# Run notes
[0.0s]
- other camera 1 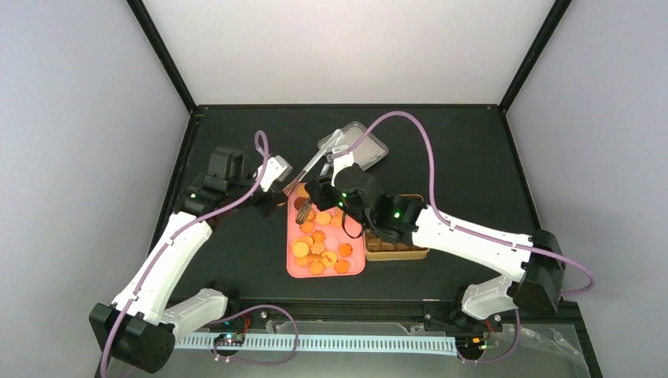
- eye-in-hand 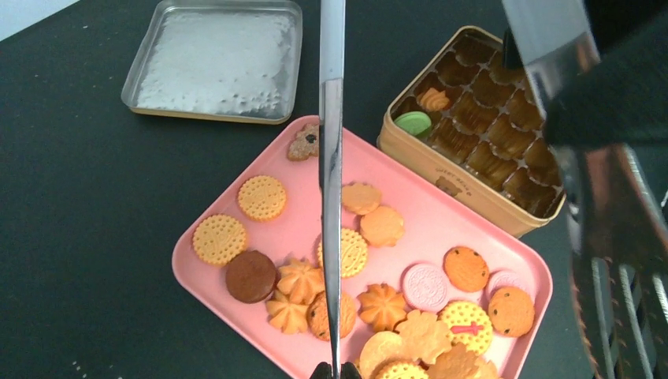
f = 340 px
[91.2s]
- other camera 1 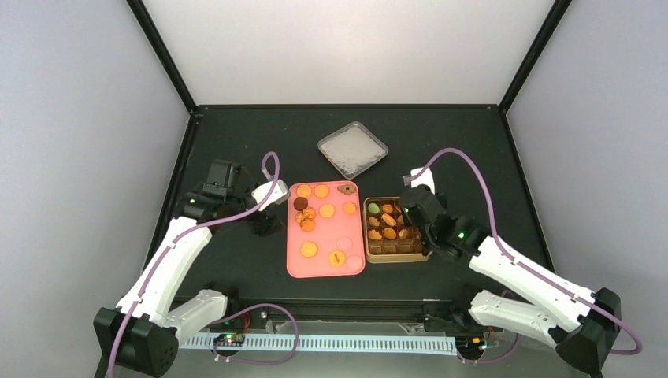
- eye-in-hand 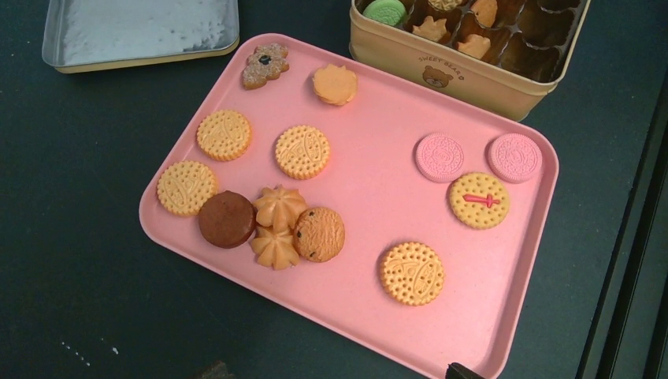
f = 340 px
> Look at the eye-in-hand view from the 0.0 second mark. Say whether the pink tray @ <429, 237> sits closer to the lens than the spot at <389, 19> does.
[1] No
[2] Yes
2
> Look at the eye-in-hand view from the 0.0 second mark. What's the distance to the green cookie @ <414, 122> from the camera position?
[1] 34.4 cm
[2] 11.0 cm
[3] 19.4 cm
1
